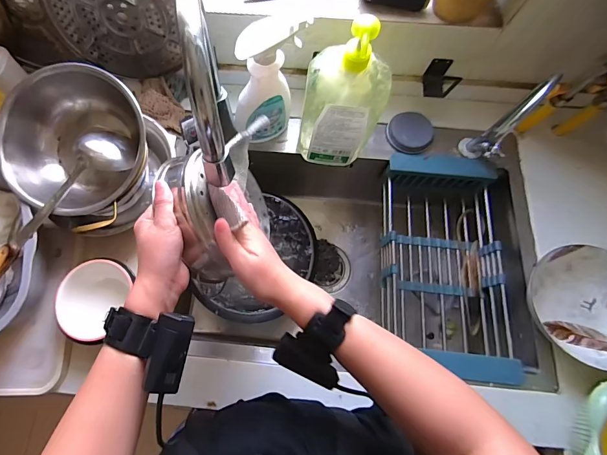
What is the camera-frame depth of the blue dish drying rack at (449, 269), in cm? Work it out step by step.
Opposite edges: (461, 155), (461, 377)
True span across the view ≈ 40.2 cm
Apparent span = 377 − 155 = 222 px
Focal length ≈ 370 px
Depth = focal length × true span / apparent span = 370 × 40.2 / 222 = 67.0 cm
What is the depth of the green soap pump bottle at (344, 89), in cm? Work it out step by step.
Opposite edges: (360, 14), (340, 166)
True span across the view ≈ 23.1 cm
Apparent span = √((360 − 340)² + (166 − 14)²) = 153 px
Depth = focal length × true span / apparent span = 370 × 23.1 / 153 = 55.9 cm
